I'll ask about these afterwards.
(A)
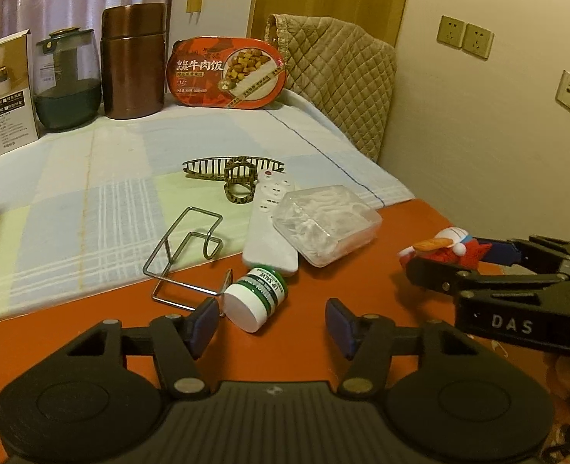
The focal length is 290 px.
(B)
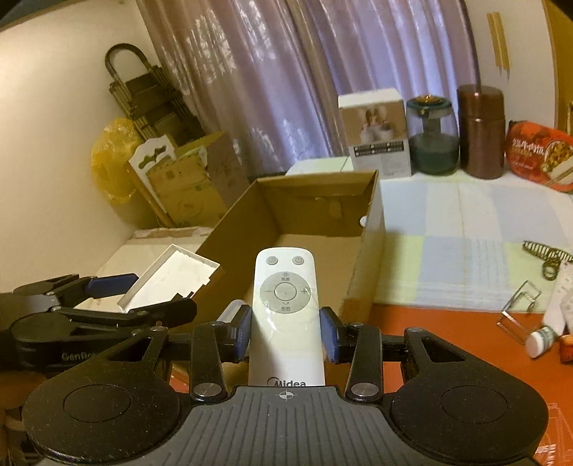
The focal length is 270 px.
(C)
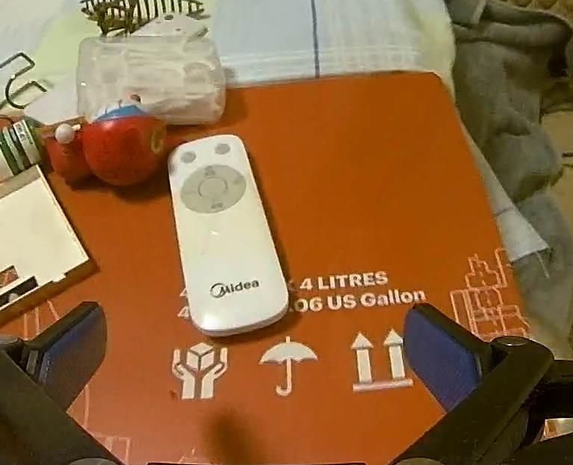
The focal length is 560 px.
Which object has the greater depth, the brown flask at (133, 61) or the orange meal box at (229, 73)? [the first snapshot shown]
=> the orange meal box
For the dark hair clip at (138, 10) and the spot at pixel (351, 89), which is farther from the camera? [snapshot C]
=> the dark hair clip at (138, 10)
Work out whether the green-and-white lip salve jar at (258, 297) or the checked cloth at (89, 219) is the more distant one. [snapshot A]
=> the checked cloth
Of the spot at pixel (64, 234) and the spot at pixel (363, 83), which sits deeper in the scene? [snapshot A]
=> the spot at pixel (363, 83)
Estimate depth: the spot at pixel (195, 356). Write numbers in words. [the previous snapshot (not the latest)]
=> seven centimetres
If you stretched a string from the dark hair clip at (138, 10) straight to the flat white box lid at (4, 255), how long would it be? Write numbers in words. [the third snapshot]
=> twenty-two centimetres
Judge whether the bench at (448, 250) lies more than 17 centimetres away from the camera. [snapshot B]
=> yes
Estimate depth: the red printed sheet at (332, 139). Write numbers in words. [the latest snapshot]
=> thirty centimetres
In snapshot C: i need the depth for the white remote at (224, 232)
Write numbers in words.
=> twenty-five centimetres
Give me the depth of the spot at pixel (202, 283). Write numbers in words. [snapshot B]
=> twenty centimetres
